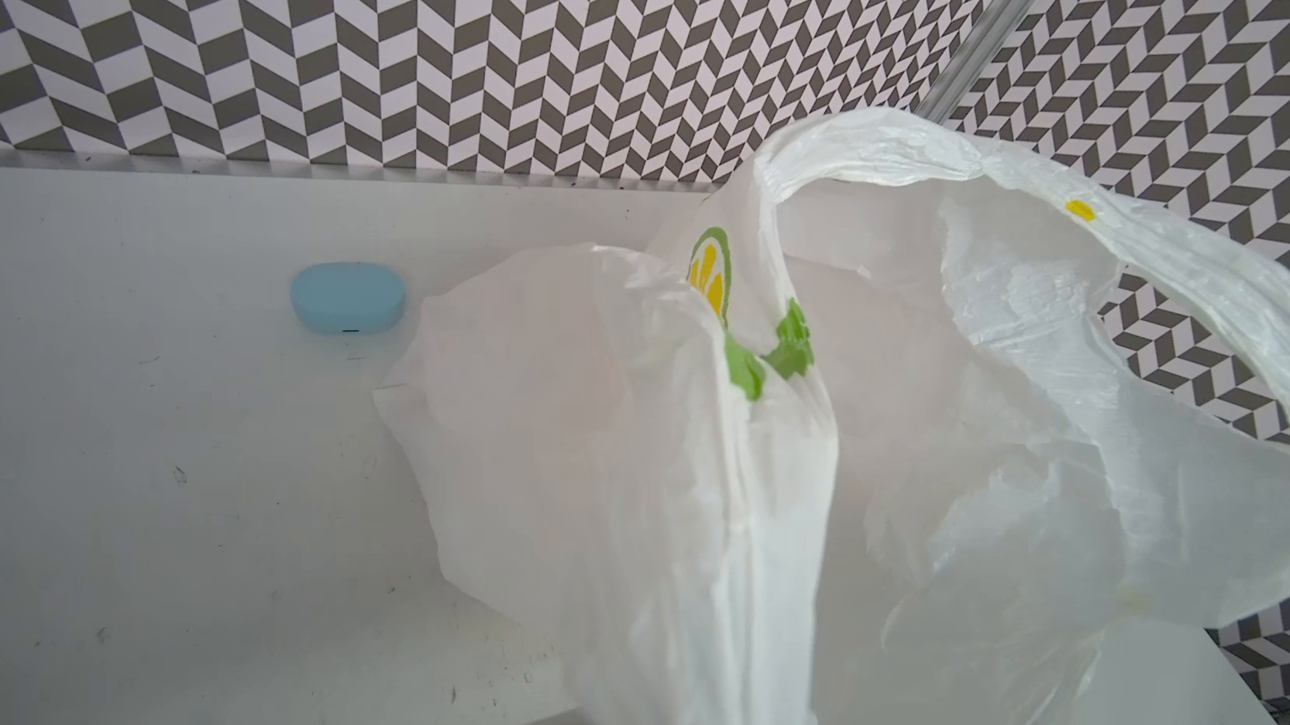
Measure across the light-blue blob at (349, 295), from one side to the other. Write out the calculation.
Actual size ≈ 4.8 cm
Opposite edges: (349, 262), (349, 333)
Apparent size = 333 - 262 = 71 px
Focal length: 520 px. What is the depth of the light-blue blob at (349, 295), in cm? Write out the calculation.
Depth = focal length · actual size / apparent size = 520 · 4.8 / 71 = 35.2 cm
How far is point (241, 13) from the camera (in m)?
0.34
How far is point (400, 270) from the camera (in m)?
0.38
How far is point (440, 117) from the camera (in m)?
0.44
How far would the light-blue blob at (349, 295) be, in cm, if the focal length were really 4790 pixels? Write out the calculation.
Depth = focal length · actual size / apparent size = 4790 · 4.8 / 71 = 323.8 cm
